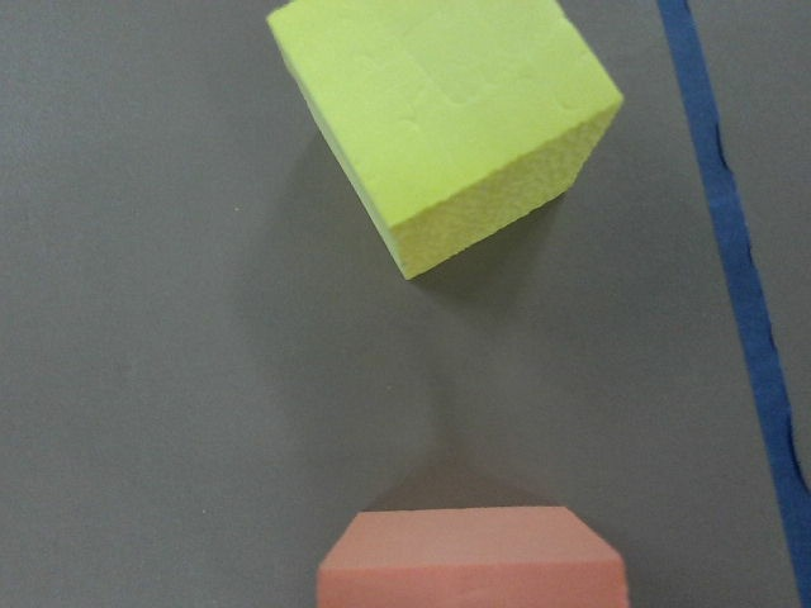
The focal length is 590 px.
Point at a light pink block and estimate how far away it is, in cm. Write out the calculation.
Location: (511, 556)
Opposite edges: (326, 557), (620, 557)
Size in the image = 620 - 326 = 294 px
True size ≈ 6.1 cm
Depth = focal length · true size / size in the image = 590 · 6.1 / 294 = 12.2 cm
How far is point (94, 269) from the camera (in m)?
0.201
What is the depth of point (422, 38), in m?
0.137
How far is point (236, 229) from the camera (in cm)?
19.9
